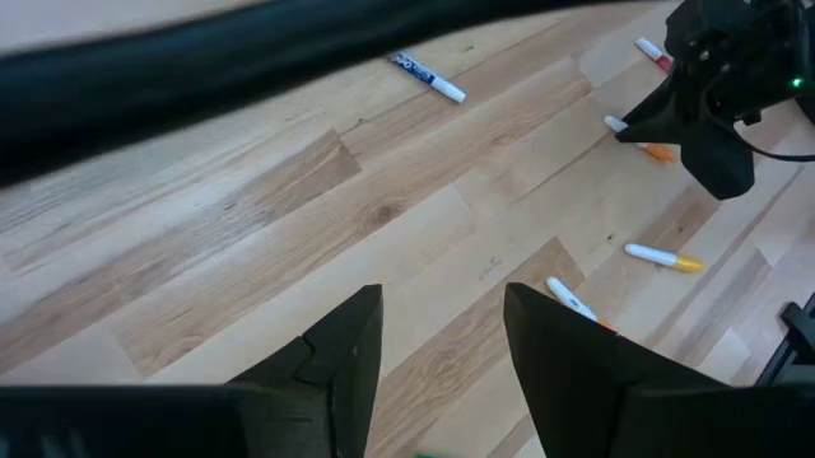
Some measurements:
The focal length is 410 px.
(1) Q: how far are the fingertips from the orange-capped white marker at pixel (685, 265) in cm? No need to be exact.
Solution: Roughly 37 cm.
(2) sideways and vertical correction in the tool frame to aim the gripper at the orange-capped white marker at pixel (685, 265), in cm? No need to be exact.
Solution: Right: 25 cm; down: 10 cm.
